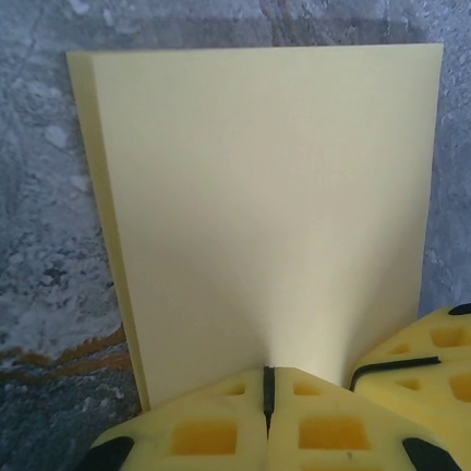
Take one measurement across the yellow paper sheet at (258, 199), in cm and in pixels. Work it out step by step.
Actual size ≈ 5.2 cm
Opposite edges: (255, 49), (262, 364)
Apparent size = sqrt((262 - 255)^2 + (364 - 49)^2) = 315 px
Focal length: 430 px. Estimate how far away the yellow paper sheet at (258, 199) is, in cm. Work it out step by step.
Distance from the camera = focal length * actual size / apparent size = 430 * 5.2 / 315 = 7.1 cm
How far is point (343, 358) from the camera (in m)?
0.10
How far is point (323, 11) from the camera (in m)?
0.07
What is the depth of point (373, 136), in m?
0.08
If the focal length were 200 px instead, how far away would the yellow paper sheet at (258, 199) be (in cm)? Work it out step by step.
Distance from the camera = focal length * actual size / apparent size = 200 * 5.2 / 315 = 3.3 cm
